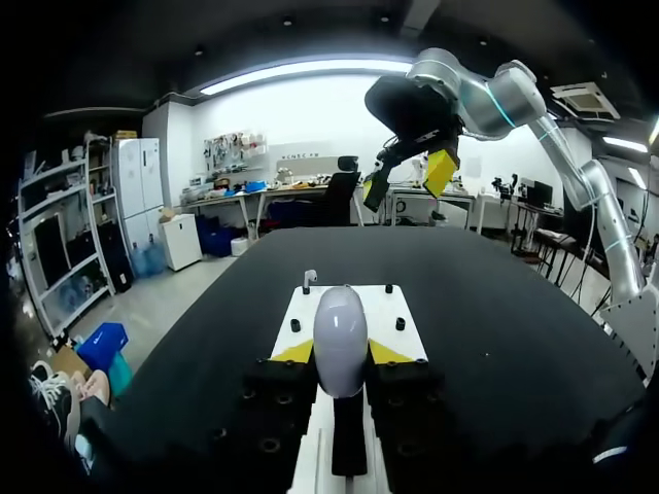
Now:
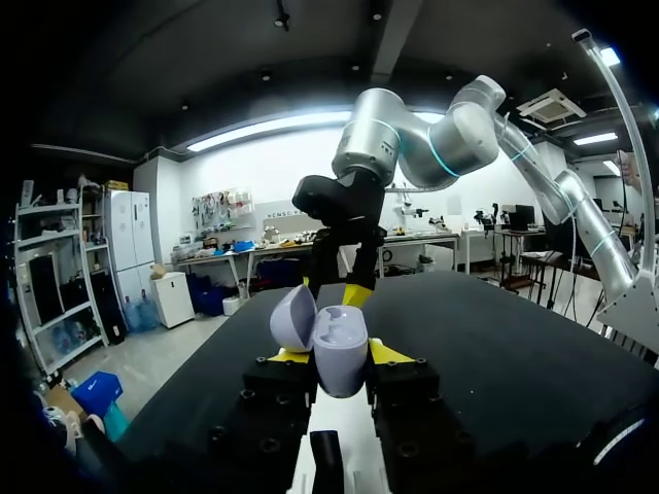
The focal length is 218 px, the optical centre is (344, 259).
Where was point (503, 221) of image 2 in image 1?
[520, 194]
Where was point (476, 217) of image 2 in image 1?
[494, 184]
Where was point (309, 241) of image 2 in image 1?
[323, 184]
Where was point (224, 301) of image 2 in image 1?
[233, 241]
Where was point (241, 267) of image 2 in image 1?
[251, 207]
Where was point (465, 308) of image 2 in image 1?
[482, 269]
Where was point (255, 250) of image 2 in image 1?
[267, 191]
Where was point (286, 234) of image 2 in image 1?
[300, 176]
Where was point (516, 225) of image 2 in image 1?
[533, 201]
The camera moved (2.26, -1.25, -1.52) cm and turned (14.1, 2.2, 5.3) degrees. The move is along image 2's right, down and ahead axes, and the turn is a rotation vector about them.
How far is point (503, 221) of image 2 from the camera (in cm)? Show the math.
Match in image 1: (520, 194)
Lens distortion: too large to triangulate
Depth ≈ 285.8 cm
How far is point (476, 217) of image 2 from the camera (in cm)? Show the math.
Match in image 1: (494, 184)
Lens distortion: too large to triangulate
Depth ≈ 268.5 cm
